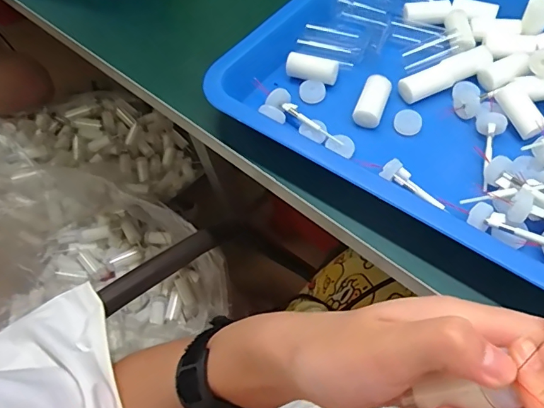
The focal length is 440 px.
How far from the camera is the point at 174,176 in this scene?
0.905 meters

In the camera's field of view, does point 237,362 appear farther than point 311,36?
No

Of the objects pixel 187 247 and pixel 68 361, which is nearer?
pixel 68 361

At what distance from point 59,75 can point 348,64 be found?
1.012 m

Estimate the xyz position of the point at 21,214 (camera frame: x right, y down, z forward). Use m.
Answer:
(-0.428, 0.015, 0.832)

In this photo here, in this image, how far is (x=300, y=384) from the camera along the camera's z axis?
193mm

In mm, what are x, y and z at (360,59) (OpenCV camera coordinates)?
(77, -124, 370)

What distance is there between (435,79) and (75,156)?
693 millimetres

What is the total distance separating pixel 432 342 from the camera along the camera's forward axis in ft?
0.518

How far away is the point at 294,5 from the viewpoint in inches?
14.95

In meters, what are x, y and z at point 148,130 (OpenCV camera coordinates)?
(-0.240, -0.148, 0.915)

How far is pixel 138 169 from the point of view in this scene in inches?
34.52

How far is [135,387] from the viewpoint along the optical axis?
0.337 meters

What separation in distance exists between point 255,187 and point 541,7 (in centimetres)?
68.7

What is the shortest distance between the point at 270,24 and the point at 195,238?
0.218m

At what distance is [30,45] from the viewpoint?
107.6 centimetres

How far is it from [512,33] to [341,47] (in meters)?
0.144

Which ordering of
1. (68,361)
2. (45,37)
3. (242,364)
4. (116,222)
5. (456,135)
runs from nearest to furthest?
(242,364) → (456,135) → (68,361) → (116,222) → (45,37)

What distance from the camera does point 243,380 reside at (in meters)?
0.250

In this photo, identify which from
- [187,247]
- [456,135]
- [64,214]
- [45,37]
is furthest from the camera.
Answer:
[45,37]

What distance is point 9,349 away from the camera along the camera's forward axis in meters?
0.370

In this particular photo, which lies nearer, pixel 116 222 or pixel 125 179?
pixel 116 222

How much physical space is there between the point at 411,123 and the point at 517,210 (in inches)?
4.05
